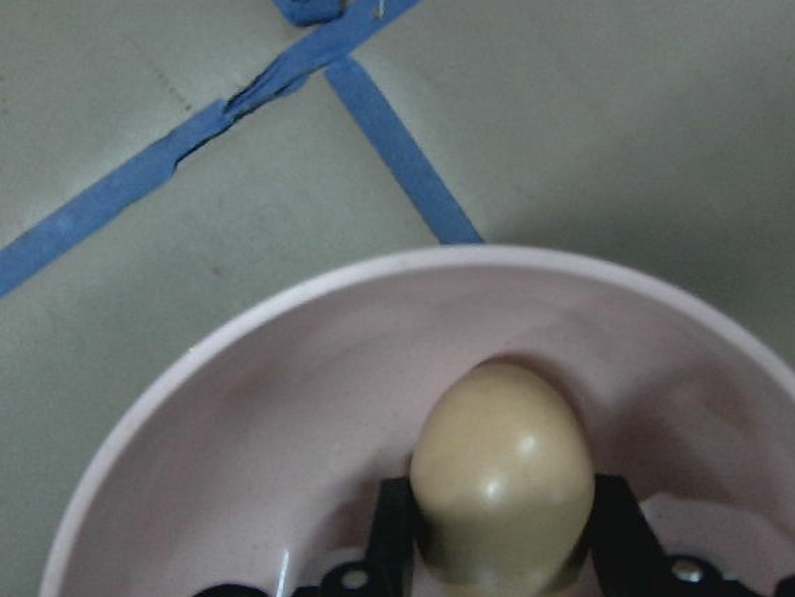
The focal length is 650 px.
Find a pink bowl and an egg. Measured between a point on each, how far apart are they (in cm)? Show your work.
Pink bowl: pixel (240, 472), depth ≈ 15.4 cm
Egg: pixel (500, 466), depth ≈ 14.0 cm
Difference in the image plane ≈ 6.1 cm
Depth difference = 15.4 - 14.0 = 1.4 cm
Distance = √(difference in the image plane² + depth difference²) = √(6.1² + 1.4²) = 6.3 cm
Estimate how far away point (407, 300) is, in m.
0.146
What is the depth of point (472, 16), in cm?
16.7
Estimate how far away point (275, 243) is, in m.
0.169
